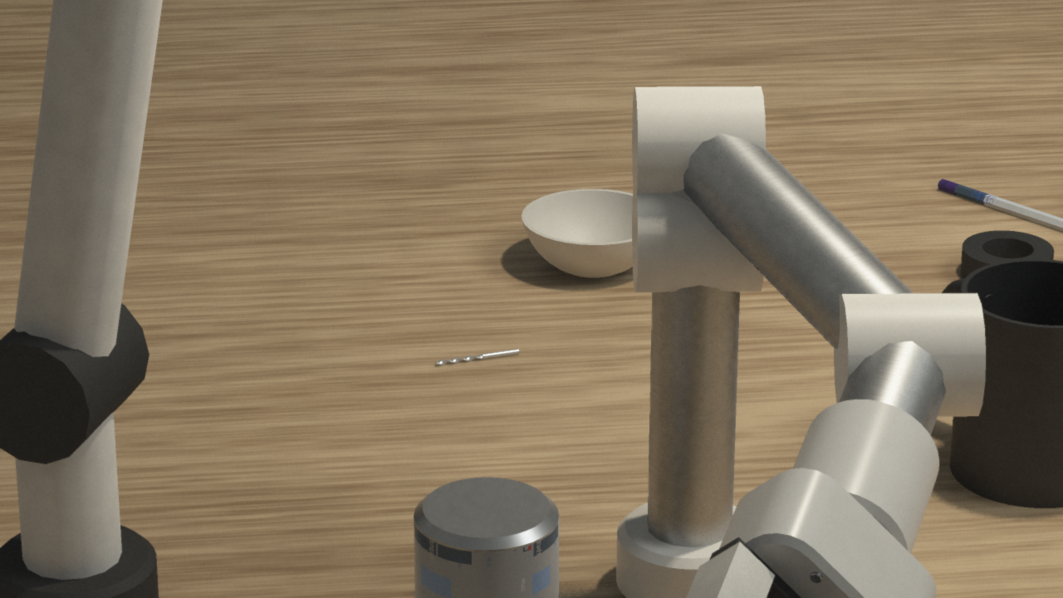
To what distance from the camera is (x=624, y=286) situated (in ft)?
6.29

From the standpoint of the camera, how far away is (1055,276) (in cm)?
169.2

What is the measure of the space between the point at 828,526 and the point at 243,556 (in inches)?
18.07

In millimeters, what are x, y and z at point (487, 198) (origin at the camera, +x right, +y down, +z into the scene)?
(-30, -66, 2047)

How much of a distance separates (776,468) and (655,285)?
24.8 cm

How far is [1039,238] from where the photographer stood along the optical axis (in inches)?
76.39

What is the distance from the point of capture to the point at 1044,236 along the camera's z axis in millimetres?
1992

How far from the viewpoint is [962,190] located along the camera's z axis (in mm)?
2046

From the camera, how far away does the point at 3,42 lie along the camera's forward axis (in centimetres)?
232.4

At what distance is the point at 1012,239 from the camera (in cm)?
194.1

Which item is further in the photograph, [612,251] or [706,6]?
[706,6]

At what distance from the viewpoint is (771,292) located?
1.91 meters

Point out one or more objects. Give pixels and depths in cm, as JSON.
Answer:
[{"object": "bowl", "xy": [583, 231], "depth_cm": 197.2}]

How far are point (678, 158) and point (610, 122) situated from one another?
0.71m

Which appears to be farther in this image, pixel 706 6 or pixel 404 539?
pixel 706 6

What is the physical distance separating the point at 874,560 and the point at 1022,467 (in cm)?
42.0

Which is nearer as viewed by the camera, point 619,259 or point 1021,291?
point 1021,291

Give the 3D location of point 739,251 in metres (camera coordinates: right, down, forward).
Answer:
(0.098, -0.023, 1.456)
